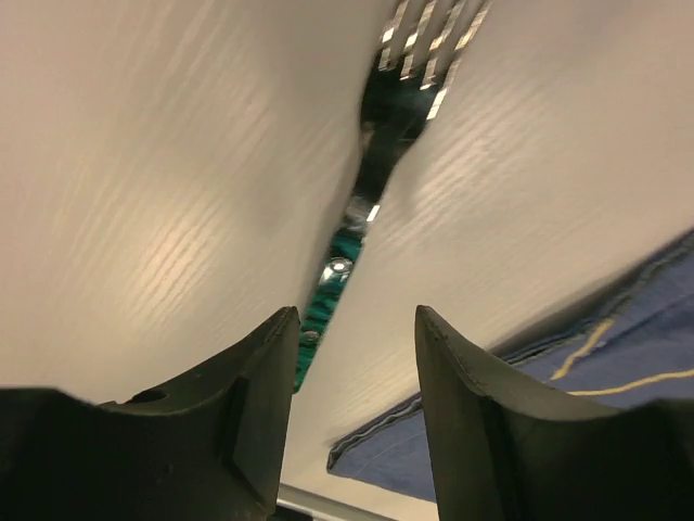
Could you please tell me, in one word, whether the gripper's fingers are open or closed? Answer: Open
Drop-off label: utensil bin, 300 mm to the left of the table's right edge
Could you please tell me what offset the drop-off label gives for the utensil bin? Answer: The label gives an offset of 300 mm.
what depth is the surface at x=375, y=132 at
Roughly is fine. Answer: 134mm
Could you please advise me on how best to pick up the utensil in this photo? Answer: Please grip it gently across the handle, keeping clear of the tines.
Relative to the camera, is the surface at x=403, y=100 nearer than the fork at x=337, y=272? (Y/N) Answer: Y
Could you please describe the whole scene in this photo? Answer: A metal fork with a green handle lies on a pale, smooth surface, with the tips of its tines running out of the top of the view. A blue cloth with yellow lines is at the lower right, and two dark gripper fingers reach in from the bottom edge.
